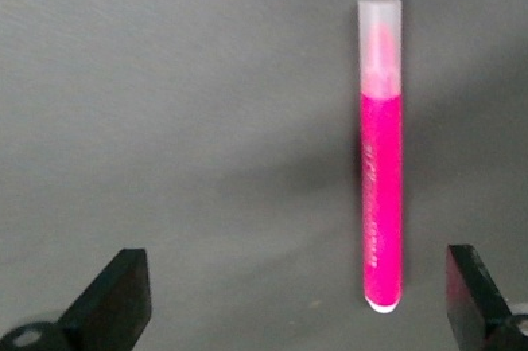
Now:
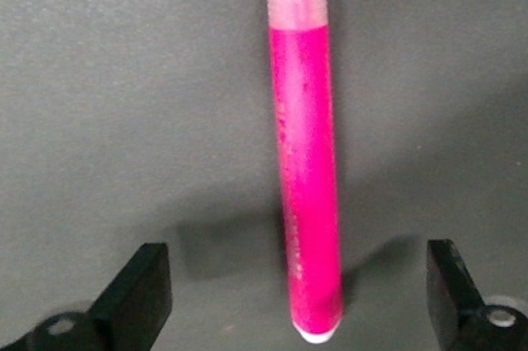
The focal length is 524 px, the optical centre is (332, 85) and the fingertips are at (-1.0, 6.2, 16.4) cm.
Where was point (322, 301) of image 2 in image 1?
[389, 283]
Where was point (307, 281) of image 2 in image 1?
[381, 267]
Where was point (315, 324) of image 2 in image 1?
[383, 299]
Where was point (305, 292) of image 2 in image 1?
[379, 275]
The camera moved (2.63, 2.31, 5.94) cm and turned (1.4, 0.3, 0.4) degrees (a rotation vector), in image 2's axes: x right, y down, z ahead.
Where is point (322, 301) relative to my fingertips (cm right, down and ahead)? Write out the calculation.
Same point in image 1: (389, 283)
Lens distortion: small
Corrected for the turn = (389, 283) rotated by (-1.4, -0.3, -0.4) degrees = (388, 297)
Shift in x = 388 - 322 = 66 px
Pixels from centre = 388 - 332 = 56 px
Depth = (focal length * move right - pixels from centre * move ahead) / shift = (524 * 2.63 - 56 * 5.94) / 66 = (1378.12 - 332.64) / 66 = 1045.48 / 66 = 15.8 cm
Right of the camera = (x - centre x) * depth / focal length = (322 - 332) * 15.8 / 524 = -0.3 cm
Down from the camera = (y - centre y) * depth / focal length = (301 - 85) * 15.8 / 524 = 6.5 cm
From the fingertips = (right, down, depth) - fingertips = (-0.3, 6.5, 15.8) - (-1.0, 6.2, 16.4) = (0.7, 0.3, -0.6) cm
Would closing now pinch that exact spot? yes
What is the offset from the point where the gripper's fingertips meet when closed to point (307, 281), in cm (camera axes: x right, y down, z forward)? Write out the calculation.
Same point in image 1: (381, 267)
Lens distortion: small
Corrected for the turn = (381, 267) rotated by (-1.4, -0.3, -0.4) degrees = (380, 281)
Shift in x = 380 - 307 = 73 px
Pixels from centre = 380 - 332 = 48 px
Depth = (focal length * move right - pixels from centre * move ahead) / shift = (524 * 2.63 - 48 * 5.94) / 73 = (1378.12 - 285.12) / 73 = 1093 / 73 = 15.0 cm
Right of the camera = (x - centre x) * depth / focal length = (307 - 332) * 15.0 / 524 = -0.7 cm
Down from the camera = (y - centre y) * depth / focal length = (281 - 85) * 15.0 / 524 = 5.6 cm
From the fingertips = (right, down, depth) - fingertips = (-0.7, 5.6, 15.0) - (-1.0, 6.2, 16.4) = (0.3, -0.6, -1.4) cm
Would closing now pinch that exact spot? yes
